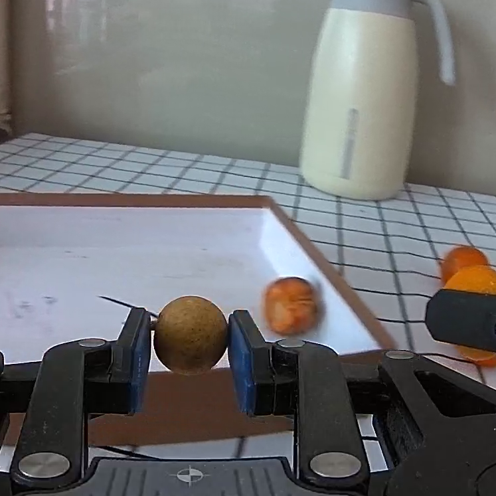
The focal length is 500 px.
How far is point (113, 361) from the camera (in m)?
0.10
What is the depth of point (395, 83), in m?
0.51
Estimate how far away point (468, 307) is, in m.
0.12
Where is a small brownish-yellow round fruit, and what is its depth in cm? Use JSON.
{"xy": [192, 326], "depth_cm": 13.9}
